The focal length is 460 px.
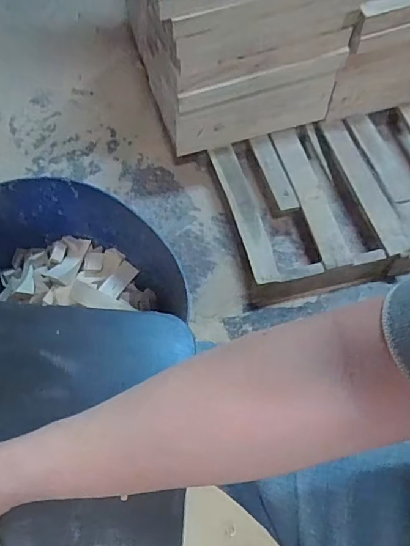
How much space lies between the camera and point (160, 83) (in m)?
1.477

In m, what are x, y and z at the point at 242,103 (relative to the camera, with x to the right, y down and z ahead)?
(0.092, -0.465, 1.482)

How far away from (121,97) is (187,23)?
2.337ft

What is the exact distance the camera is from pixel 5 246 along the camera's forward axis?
1103 millimetres

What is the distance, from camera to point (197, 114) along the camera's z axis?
147.5 cm

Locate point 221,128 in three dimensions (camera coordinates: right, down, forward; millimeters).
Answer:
(35, -418, 1550)

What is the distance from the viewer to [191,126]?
1503 millimetres

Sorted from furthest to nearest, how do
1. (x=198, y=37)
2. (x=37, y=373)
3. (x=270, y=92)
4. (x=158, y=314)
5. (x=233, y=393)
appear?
(x=270, y=92), (x=198, y=37), (x=158, y=314), (x=37, y=373), (x=233, y=393)

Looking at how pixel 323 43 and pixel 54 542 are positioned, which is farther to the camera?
pixel 323 43

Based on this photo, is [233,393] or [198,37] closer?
[233,393]

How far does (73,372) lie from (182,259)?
43.31 inches

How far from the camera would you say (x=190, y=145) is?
157.6cm

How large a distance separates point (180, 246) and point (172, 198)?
0.658ft

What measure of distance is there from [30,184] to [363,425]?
0.950 m

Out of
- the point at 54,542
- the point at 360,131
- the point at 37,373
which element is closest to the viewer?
the point at 54,542

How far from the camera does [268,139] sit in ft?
5.382

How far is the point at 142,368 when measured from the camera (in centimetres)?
39.7

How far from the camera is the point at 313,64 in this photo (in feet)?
4.775

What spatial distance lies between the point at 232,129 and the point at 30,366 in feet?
4.304

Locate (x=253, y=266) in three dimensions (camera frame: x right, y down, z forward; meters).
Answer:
(0.126, 0.003, 1.323)

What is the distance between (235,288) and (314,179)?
455mm

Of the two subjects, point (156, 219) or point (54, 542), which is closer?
point (54, 542)

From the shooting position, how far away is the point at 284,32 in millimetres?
1344
